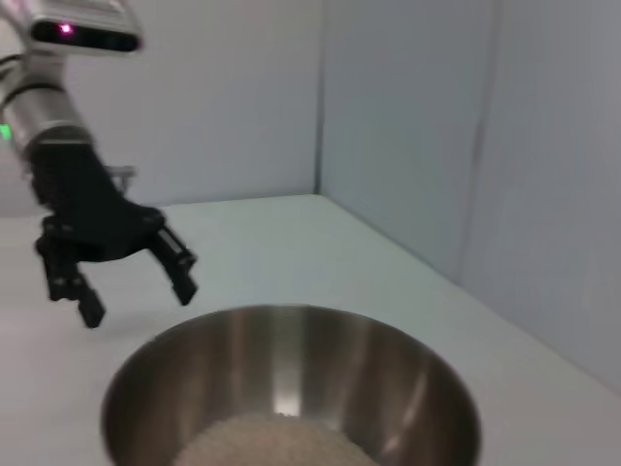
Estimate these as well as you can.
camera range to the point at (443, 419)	395 millimeters
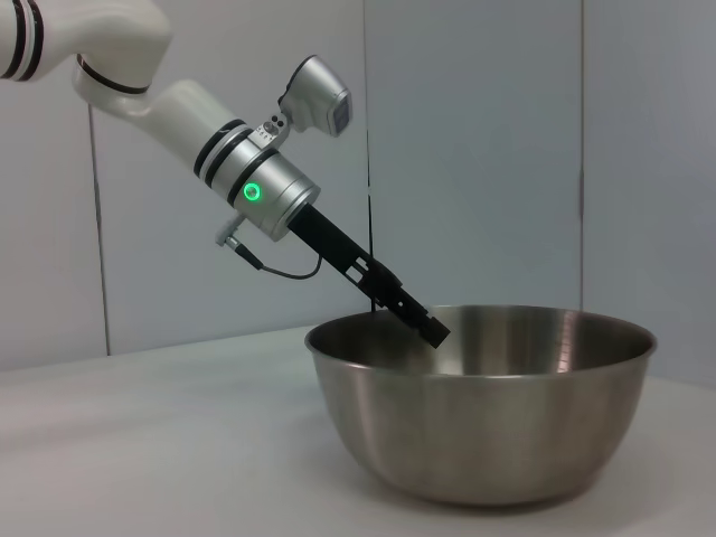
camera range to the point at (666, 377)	657 millimeters
